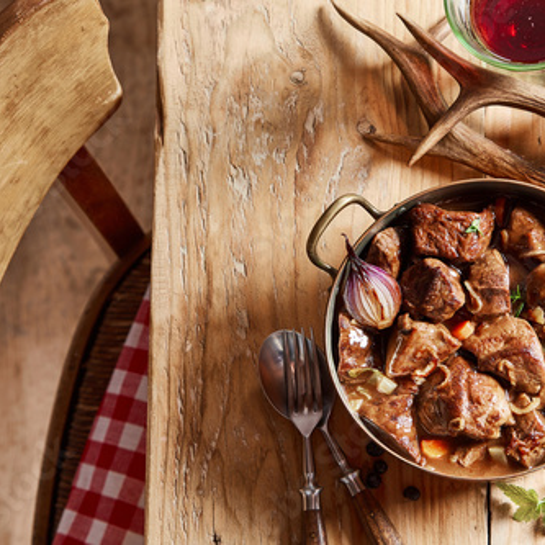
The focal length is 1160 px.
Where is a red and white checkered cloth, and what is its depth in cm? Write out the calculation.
Position in the image: (113, 455)
Endpoints: (97, 544), (146, 295)
Apparent span = sqrt((146 - 97)^2 + (544 - 295)^2) = 254 px
Physical span ≈ 19.9 cm
Distance from the camera = focal length * physical span / apparent span = 1160 * 19.9 / 254 = 90.9 cm
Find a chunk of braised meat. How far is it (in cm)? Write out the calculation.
Position in the image: (462, 403)
Endpoints: (421, 391), (511, 416)
Apparent span = sqrt((511 - 421)^2 + (416 - 391)^2) = 93 px
Physical span ≈ 6.0 cm
Distance from the camera = focal length * physical span / apparent span = 1160 * 6.0 / 93 = 74.8 cm
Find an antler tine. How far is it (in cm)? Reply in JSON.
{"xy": [498, 166], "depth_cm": 81.7}
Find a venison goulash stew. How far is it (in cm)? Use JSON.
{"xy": [485, 337], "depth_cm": 77.0}
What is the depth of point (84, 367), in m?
0.956
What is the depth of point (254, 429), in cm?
80.8
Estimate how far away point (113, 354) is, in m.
0.952
